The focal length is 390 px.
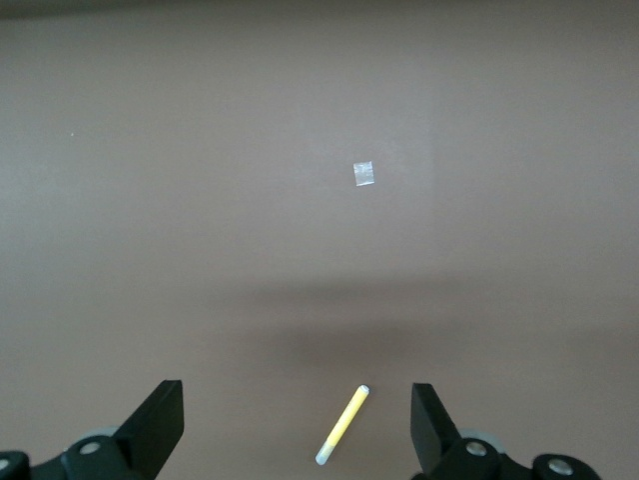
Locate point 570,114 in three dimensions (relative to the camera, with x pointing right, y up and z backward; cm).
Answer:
(31.6, 16.5, -48.8)

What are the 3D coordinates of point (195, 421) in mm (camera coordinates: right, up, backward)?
(-189, -263, -571)

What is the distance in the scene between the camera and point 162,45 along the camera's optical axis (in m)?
0.526

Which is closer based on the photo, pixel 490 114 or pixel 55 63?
pixel 490 114

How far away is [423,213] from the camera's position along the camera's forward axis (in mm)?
515

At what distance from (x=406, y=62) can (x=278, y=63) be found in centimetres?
17.0

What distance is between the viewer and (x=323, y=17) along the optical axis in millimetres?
504

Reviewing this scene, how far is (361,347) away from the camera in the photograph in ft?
1.764

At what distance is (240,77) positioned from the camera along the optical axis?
521 mm

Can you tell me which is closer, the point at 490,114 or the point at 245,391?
the point at 490,114

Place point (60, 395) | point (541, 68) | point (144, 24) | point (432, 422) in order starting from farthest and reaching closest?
point (60, 395)
point (144, 24)
point (541, 68)
point (432, 422)

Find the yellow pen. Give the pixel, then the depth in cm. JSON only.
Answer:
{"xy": [341, 424], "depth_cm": 54.0}

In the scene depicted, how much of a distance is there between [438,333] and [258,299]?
0.254 m

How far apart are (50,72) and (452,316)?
65.8 centimetres

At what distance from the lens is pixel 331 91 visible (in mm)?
512

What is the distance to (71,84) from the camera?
54.3 centimetres

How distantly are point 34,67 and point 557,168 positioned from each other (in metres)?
0.730

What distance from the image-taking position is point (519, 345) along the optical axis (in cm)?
51.8
